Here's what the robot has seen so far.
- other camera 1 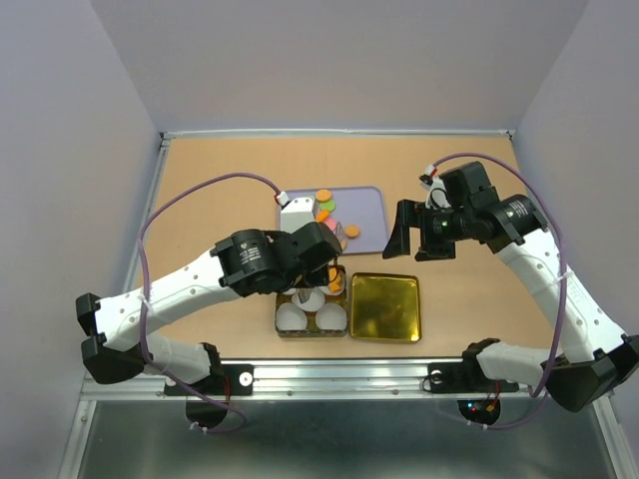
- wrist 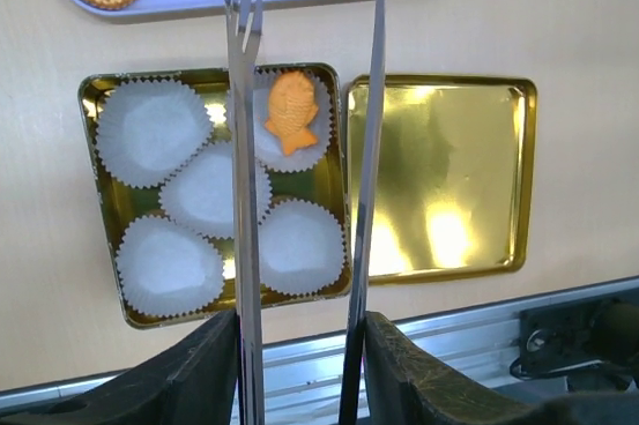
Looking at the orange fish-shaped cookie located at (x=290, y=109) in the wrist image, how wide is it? Best guess: 3.5 centimetres.
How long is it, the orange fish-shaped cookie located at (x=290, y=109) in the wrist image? That's around 5.7 centimetres.
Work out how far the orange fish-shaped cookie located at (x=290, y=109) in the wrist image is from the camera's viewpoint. Roughly 32.7 centimetres.
